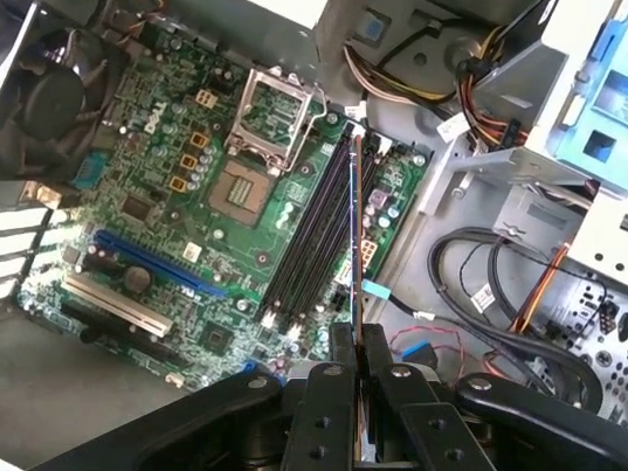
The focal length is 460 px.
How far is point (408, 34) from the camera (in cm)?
35.3
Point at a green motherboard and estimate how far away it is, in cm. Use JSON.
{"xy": [202, 208], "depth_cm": 35.2}
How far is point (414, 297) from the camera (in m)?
0.363
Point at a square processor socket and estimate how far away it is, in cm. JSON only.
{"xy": [242, 189], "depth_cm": 35.0}
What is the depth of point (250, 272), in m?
0.352
